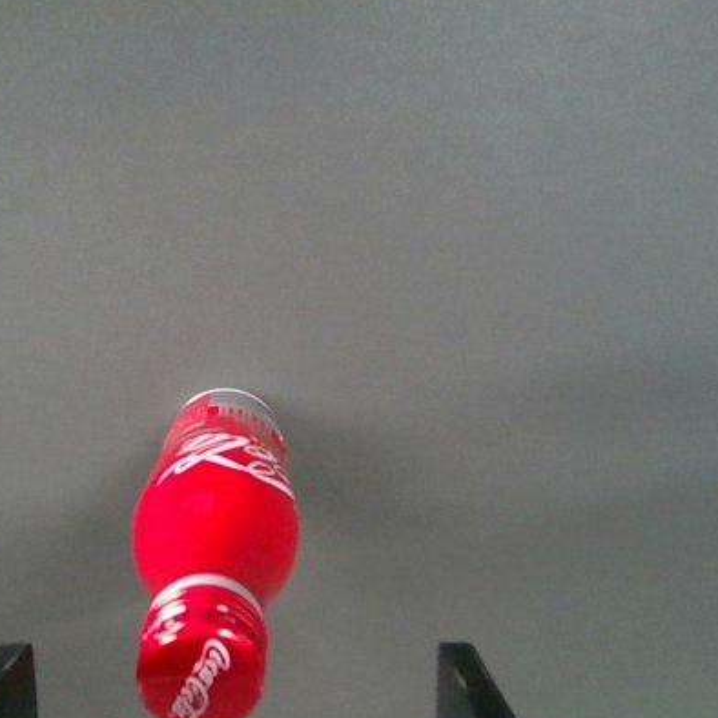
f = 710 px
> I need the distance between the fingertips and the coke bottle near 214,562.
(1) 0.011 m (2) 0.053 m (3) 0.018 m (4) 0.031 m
4
